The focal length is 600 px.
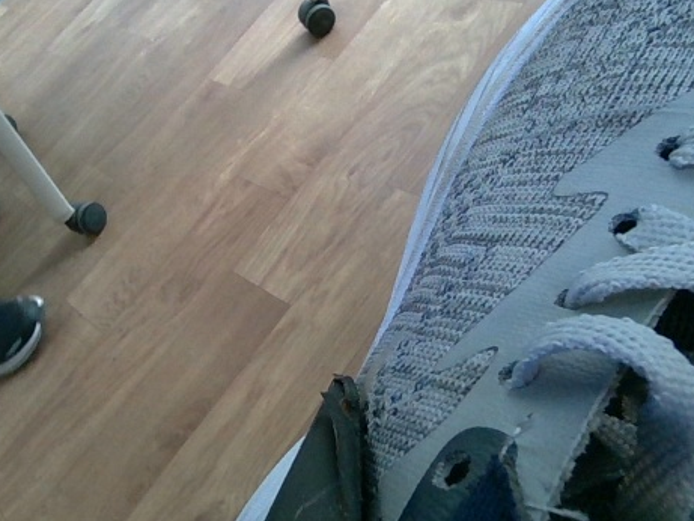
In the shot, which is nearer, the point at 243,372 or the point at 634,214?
the point at 634,214

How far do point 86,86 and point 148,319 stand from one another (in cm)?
59.6

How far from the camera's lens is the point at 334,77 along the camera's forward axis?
0.89 m

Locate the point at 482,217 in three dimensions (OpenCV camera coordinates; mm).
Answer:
(23, -7, 103)

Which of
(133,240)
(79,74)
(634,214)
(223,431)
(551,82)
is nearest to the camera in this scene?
(634,214)

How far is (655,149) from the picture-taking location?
0.09 meters

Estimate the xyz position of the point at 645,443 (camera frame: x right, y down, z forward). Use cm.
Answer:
(3.6, 2.2, 7.5)

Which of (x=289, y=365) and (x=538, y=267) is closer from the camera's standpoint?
(x=538, y=267)

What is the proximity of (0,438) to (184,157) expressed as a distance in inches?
18.82

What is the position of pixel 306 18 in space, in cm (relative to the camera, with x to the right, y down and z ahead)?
(-6.5, -38.2, 95.1)

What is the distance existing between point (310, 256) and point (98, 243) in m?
0.37

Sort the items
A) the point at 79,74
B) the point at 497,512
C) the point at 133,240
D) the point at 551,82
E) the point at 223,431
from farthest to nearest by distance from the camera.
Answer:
the point at 79,74 → the point at 133,240 → the point at 223,431 → the point at 551,82 → the point at 497,512

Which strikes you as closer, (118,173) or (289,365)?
(289,365)

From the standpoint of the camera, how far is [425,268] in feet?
0.35

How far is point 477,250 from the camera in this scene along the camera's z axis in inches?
3.85

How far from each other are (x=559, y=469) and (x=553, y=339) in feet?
0.05

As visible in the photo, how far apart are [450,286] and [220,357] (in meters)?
0.64

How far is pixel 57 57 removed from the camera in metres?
1.23

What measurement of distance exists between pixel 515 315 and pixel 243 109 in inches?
35.39

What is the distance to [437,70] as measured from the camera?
818 mm

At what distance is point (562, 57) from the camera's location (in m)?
0.12

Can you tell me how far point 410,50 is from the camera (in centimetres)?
86.1

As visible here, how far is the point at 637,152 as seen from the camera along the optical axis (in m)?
0.10
